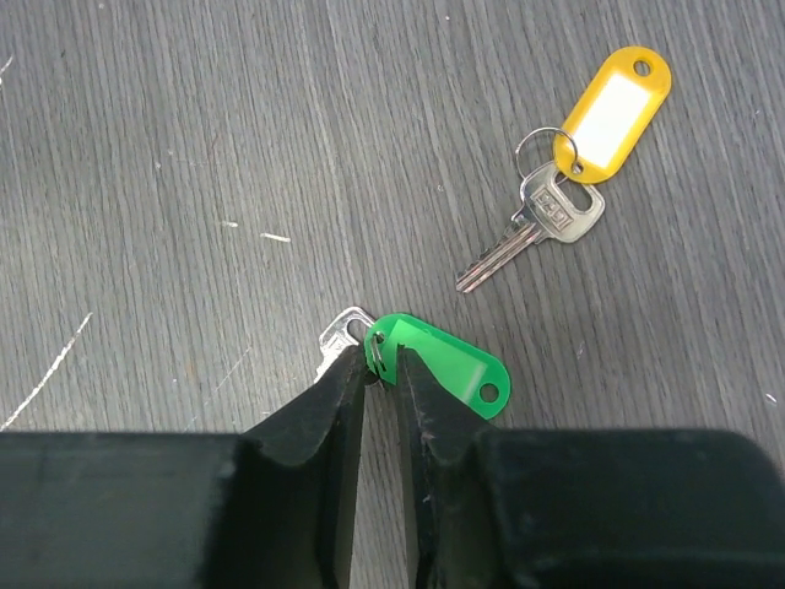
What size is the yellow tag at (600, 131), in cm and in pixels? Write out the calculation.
Actual size ≈ 4.8 cm
Edges: (570, 178), (653, 52)
Size in the image = sqrt((653 - 570)^2 + (178 - 52)^2) = 151 px
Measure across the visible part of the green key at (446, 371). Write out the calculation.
Actual size ≈ 4.8 cm
Edges: (368, 334), (507, 400)
Size in the image = sqrt((507 - 368)^2 + (400 - 334)^2) = 154 px
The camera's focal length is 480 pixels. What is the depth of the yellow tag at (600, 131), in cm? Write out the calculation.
Distance from the camera = focal length * actual size / size in the image = 480 * 4.8 / 151 = 15.3 cm
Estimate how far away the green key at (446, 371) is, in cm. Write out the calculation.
Distance from the camera = focal length * actual size / size in the image = 480 * 4.8 / 154 = 15.0 cm
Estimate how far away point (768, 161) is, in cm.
14.6
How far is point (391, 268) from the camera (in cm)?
15.9
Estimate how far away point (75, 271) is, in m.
0.17
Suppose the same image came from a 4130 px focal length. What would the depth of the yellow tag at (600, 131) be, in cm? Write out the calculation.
Distance from the camera = focal length * actual size / size in the image = 4130 * 4.8 / 151 = 131.3 cm
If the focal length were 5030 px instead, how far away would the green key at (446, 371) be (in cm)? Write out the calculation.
Distance from the camera = focal length * actual size / size in the image = 5030 * 4.8 / 154 = 156.8 cm
